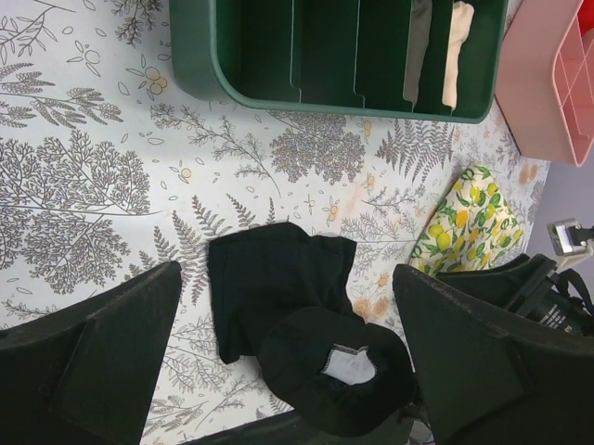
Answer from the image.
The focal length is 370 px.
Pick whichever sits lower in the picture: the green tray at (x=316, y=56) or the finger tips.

the finger tips

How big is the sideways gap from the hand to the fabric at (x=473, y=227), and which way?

right 256 millimeters

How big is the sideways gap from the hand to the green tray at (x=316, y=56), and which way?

right 22 millimeters

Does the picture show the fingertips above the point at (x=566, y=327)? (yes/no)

yes

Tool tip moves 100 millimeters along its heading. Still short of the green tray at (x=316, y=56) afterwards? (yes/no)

yes

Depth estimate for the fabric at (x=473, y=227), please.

about 504 millimeters

